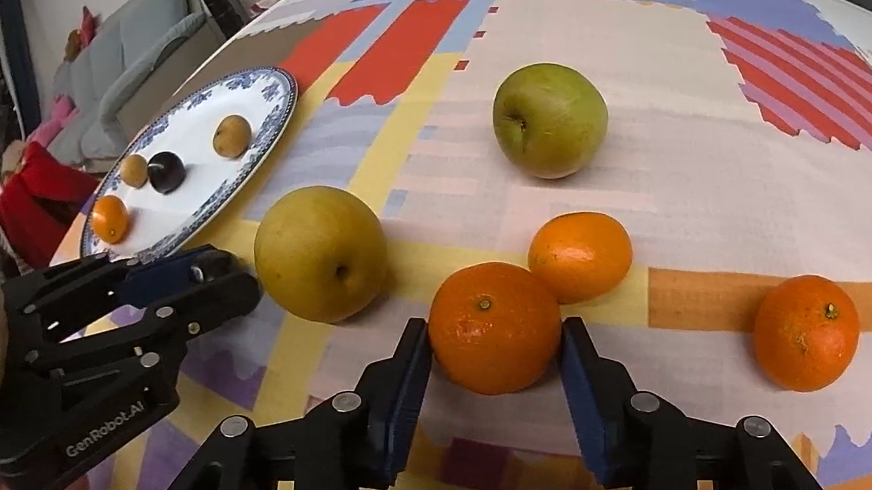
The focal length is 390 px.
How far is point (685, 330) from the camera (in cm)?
12.4
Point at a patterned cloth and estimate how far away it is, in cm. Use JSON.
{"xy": [761, 151], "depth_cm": 17.3}
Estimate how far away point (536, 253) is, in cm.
12.7
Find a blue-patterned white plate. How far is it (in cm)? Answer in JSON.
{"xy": [260, 94], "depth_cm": 24.9}
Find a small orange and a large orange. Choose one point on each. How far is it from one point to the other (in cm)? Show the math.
Small orange: at (582, 254), depth ≈ 11.9 cm
Large orange: at (493, 320), depth ≈ 10.2 cm
Offset in the image plane ≈ 3.2 cm
Depth offset = 11.9 − 10.2 = 1.7 cm
Total distance = √(offset in the image plane² + depth offset²) = √(3.2² + 1.7²) = 3.6 cm
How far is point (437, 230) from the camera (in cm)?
16.2
